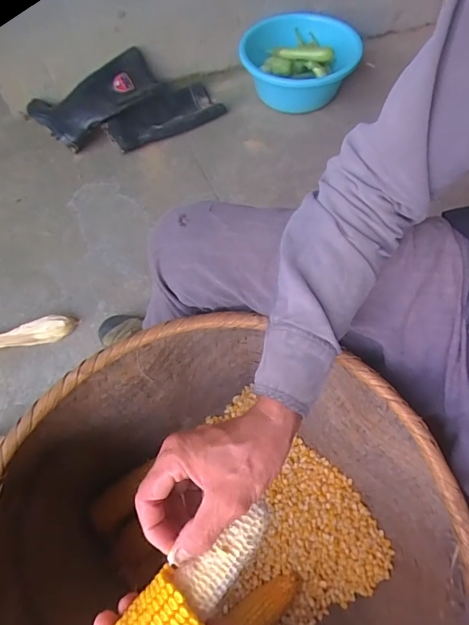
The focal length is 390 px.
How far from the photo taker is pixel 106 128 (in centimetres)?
113.9

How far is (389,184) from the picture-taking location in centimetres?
33.1

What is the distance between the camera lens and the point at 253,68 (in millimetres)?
1134

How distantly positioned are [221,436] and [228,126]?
1.110 meters

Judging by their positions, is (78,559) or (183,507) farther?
(78,559)

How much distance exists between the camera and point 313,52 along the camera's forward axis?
1194 millimetres

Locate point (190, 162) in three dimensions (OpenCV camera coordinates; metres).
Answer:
(-0.129, -0.442, 1.154)

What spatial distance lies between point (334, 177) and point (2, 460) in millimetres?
426

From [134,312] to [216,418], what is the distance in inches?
13.25

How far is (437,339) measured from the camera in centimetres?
42.2

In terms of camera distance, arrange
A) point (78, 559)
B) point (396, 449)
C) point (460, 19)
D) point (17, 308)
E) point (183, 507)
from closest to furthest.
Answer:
point (460, 19), point (183, 507), point (396, 449), point (78, 559), point (17, 308)

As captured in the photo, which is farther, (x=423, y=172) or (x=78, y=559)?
(x=78, y=559)

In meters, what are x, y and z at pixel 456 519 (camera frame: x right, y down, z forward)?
(0.194, 0.181, 0.341)

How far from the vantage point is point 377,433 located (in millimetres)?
476

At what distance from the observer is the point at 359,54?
4.157 ft

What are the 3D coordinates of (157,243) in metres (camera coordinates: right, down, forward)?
(-0.082, -0.073, 0.418)

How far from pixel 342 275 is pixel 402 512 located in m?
0.424

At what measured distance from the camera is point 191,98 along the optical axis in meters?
1.230

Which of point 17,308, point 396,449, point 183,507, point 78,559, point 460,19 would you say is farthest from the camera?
point 17,308

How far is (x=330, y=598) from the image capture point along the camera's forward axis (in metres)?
0.623

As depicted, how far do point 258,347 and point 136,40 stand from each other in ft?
3.484

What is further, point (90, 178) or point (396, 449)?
point (90, 178)

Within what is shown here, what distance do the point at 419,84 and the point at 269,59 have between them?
1103 mm
